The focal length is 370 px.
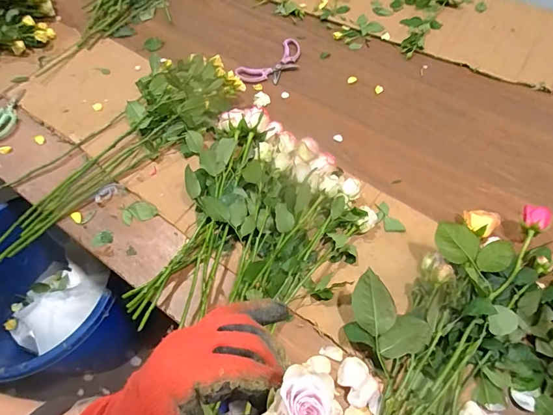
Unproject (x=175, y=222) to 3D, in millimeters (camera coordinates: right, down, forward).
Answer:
(-200, 30, 728)

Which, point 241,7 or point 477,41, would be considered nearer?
point 477,41

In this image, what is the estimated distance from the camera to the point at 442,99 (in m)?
0.862

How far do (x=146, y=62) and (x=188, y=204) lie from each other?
45.7 centimetres

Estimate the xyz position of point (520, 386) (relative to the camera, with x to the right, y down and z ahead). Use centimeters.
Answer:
(36.9, 27.0, 55.8)

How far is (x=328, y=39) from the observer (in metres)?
0.978

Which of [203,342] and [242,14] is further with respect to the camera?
[242,14]

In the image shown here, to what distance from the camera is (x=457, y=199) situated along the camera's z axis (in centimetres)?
73.9

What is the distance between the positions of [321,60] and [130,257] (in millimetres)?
665

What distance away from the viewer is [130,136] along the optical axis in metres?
0.817

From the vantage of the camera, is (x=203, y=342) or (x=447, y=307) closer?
(x=203, y=342)

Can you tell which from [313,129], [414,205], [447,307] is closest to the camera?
[447,307]

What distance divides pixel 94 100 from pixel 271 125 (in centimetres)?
46.6

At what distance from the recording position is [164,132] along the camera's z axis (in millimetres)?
803

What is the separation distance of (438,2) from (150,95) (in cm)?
79.8

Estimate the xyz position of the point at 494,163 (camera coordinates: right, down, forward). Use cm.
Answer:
(45.7, -9.2, 77.1)

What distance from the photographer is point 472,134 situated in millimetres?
807

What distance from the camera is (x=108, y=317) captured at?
0.873 metres

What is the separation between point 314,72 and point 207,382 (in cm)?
86.3

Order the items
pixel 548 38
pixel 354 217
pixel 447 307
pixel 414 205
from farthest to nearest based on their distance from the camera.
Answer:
pixel 548 38, pixel 414 205, pixel 354 217, pixel 447 307

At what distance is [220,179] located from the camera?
2.375ft

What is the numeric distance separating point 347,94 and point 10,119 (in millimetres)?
809

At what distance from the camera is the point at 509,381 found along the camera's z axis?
563mm
